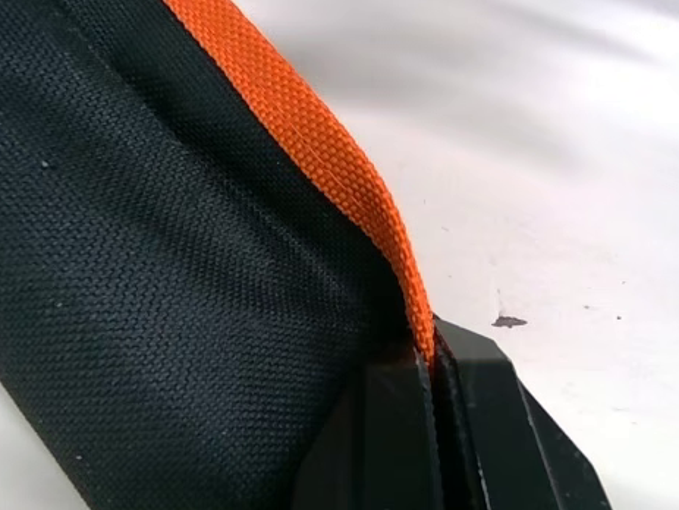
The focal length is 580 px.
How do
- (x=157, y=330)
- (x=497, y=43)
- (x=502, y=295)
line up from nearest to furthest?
(x=157, y=330) < (x=502, y=295) < (x=497, y=43)

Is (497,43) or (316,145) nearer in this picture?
(316,145)

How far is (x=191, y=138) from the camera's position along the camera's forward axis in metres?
0.10

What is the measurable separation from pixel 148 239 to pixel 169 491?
39 mm

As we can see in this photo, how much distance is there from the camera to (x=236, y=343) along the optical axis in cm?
8.7

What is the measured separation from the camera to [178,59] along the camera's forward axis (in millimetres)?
101

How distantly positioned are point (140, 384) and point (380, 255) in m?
0.04

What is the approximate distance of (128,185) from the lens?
9.7 cm

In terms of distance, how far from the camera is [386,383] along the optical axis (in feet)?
0.23

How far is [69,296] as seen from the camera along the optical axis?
0.09 metres

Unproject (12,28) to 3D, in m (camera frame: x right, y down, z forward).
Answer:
(-0.056, -0.039, 0.103)

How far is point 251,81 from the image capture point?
99 millimetres

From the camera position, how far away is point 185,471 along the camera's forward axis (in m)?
0.08

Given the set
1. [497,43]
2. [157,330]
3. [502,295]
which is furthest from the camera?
[497,43]

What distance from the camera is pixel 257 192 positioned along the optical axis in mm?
102

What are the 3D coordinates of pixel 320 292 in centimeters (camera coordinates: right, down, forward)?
(-0.3, 0.6, 9.4)

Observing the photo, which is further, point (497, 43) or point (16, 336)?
point (497, 43)

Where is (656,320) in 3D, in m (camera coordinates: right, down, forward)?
(0.062, 0.013, 0.108)

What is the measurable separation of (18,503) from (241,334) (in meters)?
0.04

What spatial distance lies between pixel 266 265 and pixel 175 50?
0.04 meters

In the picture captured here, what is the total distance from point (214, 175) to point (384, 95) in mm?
55

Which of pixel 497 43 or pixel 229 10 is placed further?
pixel 497 43

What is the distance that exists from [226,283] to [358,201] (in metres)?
0.03
